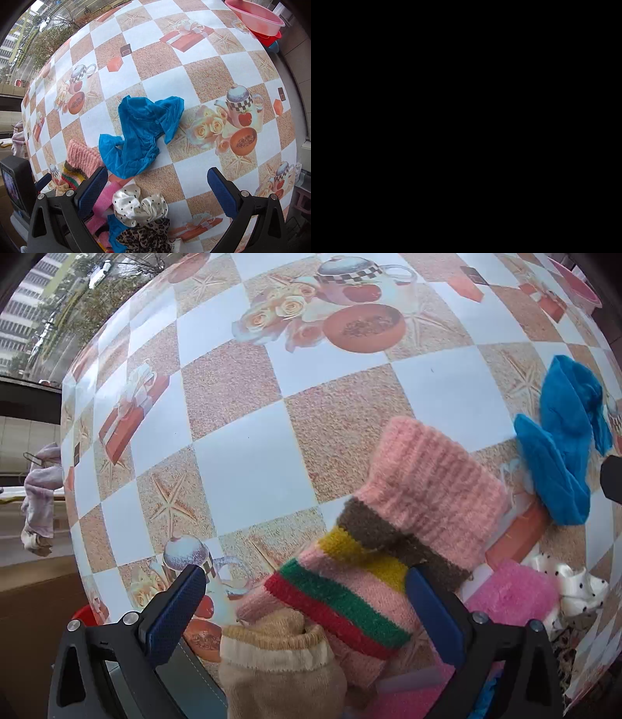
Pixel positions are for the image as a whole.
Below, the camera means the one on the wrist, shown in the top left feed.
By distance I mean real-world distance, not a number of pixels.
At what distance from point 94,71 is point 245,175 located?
31.4 cm

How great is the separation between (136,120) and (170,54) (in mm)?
115

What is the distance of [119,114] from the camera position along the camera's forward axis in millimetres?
136

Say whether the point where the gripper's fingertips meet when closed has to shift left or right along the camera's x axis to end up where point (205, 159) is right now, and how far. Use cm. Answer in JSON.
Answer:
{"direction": "right", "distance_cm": 6.6}

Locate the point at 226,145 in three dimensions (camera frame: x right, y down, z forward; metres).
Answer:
(0.098, 0.018, 0.149)

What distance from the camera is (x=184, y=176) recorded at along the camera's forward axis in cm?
16.2

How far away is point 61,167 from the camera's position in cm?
20.7

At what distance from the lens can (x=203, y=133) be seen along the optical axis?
0.15 meters

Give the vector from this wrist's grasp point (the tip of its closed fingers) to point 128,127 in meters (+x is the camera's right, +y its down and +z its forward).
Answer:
(-0.035, -0.043, 0.011)

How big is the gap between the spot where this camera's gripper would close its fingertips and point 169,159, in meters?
0.04

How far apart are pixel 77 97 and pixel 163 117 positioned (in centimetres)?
17.7

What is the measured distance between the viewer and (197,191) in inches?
6.25

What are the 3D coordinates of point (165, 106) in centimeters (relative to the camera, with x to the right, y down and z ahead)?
(0.9, -3.0, 13.1)

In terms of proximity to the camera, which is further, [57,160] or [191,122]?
[57,160]

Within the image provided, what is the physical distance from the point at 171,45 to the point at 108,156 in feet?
0.61

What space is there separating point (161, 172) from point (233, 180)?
0.374ft

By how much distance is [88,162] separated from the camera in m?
0.17

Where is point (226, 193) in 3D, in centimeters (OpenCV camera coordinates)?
(5.0, 4.3, 6.8)

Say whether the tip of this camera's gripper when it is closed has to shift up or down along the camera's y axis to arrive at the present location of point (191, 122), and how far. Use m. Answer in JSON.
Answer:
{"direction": "up", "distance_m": 0.050}

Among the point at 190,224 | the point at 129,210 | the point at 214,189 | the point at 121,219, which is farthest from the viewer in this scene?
the point at 190,224

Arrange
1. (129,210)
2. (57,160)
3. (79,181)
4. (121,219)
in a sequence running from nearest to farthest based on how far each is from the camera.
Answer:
(129,210)
(121,219)
(79,181)
(57,160)

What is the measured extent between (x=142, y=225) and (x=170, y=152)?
121 millimetres

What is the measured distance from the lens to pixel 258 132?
5.39 inches

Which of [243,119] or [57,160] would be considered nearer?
[243,119]

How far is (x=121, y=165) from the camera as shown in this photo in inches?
5.30

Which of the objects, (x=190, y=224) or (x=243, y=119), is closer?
(x=243, y=119)

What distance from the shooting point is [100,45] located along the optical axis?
0.563ft
